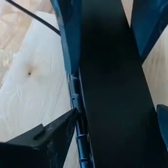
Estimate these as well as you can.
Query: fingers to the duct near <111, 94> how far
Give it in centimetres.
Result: About 1.7cm
